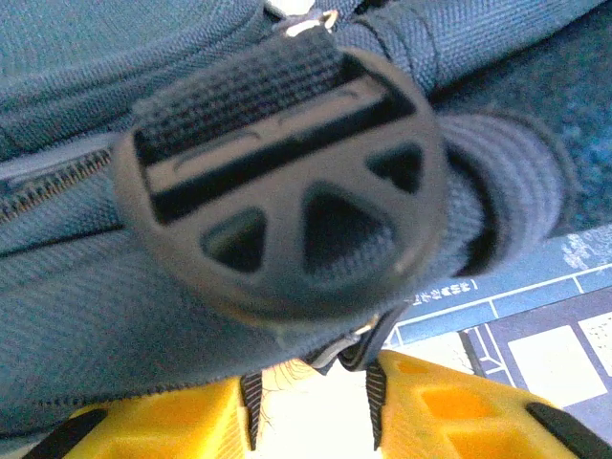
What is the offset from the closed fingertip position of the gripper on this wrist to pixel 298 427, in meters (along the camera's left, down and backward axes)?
(0.006, 0.047, -0.058)

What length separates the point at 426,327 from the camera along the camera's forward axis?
16.7 cm

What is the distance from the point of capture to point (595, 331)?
17.5 centimetres

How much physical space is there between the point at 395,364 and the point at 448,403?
0.013m

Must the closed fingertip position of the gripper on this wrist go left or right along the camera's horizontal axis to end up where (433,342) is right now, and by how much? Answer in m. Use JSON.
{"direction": "right", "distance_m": 0.054}

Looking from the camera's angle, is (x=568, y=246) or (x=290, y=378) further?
(x=568, y=246)

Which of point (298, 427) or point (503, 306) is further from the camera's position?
point (503, 306)

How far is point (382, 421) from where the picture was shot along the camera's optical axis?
0.077 metres

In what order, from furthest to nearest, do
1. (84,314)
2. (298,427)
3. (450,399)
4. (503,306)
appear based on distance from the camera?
(503,306)
(298,427)
(450,399)
(84,314)

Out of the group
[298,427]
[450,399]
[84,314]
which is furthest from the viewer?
[298,427]

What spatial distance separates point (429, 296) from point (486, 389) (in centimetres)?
10.8

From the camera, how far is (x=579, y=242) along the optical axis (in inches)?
7.65

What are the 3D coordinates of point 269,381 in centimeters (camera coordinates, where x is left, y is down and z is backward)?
(1.7, 6.4, -15.8)

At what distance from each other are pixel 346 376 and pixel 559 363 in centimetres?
9.7

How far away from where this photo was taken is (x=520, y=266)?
185mm

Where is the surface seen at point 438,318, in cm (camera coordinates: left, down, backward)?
(-5.9, 4.1, -17.0)

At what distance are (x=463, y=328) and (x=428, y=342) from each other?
0.017 m

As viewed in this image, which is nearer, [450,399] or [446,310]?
[450,399]

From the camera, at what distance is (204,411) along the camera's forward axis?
0.205 ft

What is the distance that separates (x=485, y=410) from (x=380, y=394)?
22 mm

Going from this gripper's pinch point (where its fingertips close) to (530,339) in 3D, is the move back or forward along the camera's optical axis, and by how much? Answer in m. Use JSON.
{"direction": "forward", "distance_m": 0.076}

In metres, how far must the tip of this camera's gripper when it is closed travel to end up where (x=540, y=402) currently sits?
0.049

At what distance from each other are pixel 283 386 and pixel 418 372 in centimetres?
9.7

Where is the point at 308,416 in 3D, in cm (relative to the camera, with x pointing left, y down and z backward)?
(0.0, 7.7, -15.4)

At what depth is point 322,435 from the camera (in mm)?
151

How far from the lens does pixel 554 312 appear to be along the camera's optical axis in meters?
0.176

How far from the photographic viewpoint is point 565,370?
6.49 inches
